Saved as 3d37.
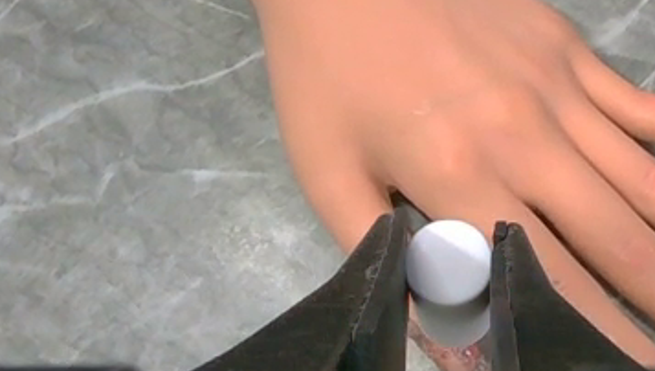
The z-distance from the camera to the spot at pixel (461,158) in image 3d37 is 196 millimeters.
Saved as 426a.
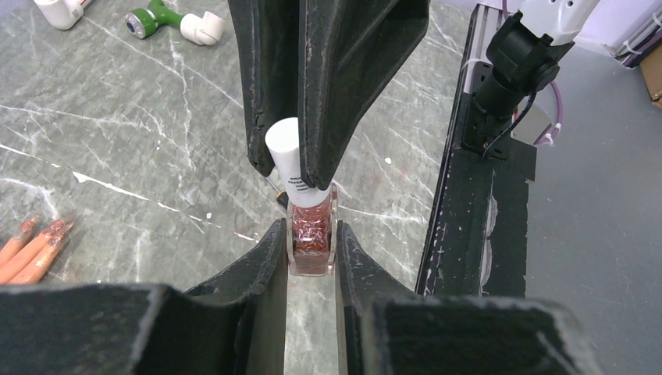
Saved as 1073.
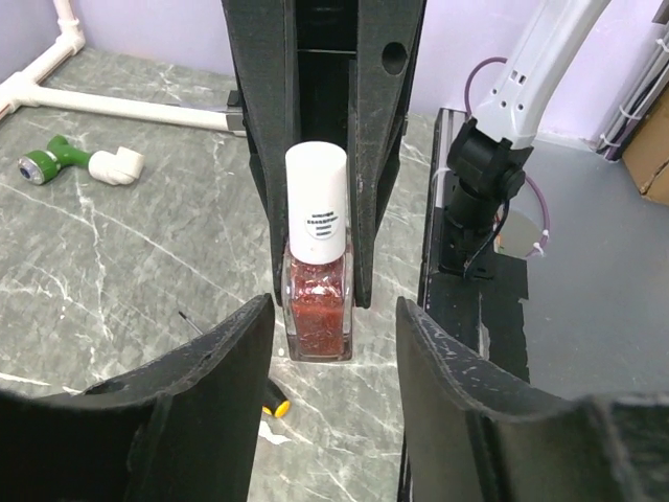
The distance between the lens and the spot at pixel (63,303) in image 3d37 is 243 millimeters.
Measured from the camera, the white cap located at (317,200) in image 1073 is 114 millimeters away.
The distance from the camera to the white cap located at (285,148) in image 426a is 105 millimeters.
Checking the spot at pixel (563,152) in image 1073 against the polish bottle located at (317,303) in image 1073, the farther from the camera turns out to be the spot at pixel (563,152) in image 1073.
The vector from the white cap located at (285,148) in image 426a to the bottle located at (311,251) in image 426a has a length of 58 millimeters.
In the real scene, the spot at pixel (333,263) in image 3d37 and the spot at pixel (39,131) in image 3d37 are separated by 101 millimeters, point to point.
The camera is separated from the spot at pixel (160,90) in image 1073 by 769 millimeters.
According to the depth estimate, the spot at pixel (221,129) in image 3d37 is 248 millimeters from the camera.
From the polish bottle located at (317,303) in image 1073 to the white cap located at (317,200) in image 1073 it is 31 millimeters.
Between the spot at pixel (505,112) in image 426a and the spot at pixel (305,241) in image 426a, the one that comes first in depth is the spot at pixel (305,241) in image 426a.
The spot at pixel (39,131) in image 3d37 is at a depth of 261 millimeters.
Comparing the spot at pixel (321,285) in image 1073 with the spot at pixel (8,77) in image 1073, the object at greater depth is the spot at pixel (8,77) in image 1073.
